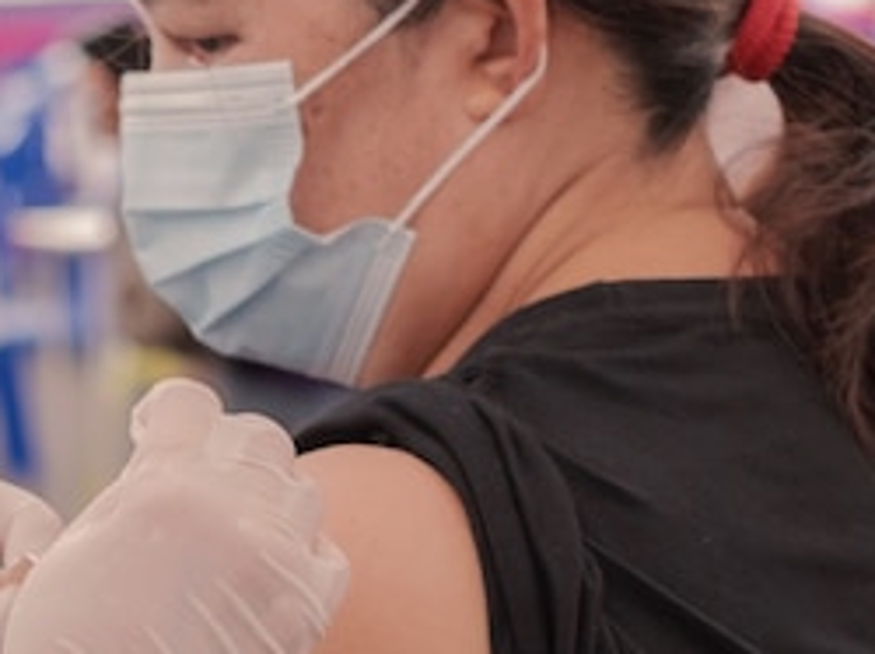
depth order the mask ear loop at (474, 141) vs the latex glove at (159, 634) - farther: mask ear loop
